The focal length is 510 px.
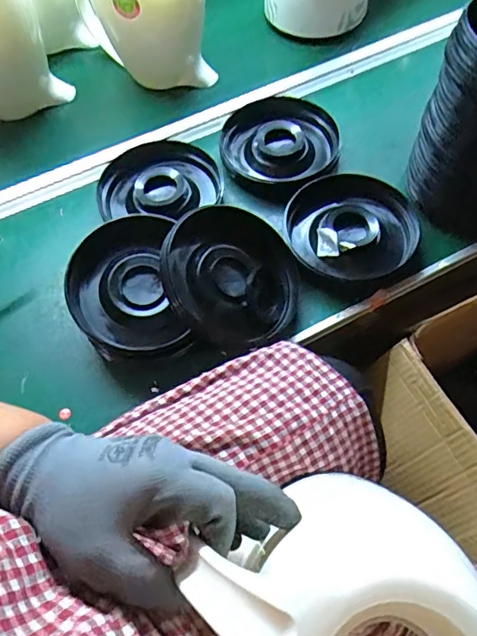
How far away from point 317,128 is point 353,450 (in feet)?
1.354

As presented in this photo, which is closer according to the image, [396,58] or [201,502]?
[201,502]

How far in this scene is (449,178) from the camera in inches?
22.79

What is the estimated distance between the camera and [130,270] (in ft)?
1.804

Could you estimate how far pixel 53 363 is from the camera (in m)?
0.554

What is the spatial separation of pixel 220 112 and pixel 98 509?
1.969 ft

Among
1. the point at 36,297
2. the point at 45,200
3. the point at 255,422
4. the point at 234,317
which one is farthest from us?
the point at 45,200

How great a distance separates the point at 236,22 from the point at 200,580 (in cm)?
83.3

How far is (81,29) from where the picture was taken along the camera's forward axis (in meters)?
0.805

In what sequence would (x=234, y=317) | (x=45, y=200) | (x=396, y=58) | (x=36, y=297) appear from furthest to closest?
(x=396, y=58)
(x=45, y=200)
(x=36, y=297)
(x=234, y=317)

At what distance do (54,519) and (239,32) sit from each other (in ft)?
2.685

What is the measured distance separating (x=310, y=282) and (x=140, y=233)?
196mm

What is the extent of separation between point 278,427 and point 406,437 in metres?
0.230

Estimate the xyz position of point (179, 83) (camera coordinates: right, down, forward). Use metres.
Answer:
(-0.093, -0.368, 0.792)

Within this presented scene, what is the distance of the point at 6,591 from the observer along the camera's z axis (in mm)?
216

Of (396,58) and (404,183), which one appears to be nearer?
(404,183)

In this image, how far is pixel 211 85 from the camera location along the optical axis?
2.523ft

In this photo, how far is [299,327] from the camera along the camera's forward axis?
55.5cm

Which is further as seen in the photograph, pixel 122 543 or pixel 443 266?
pixel 443 266

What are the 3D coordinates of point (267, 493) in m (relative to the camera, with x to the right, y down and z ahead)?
(0.016, 0.101, 0.291)

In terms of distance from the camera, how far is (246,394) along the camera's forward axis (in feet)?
1.496

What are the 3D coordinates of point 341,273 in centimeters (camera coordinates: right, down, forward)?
(11.7, -5.0, 57.8)

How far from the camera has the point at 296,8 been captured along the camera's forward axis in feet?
2.496
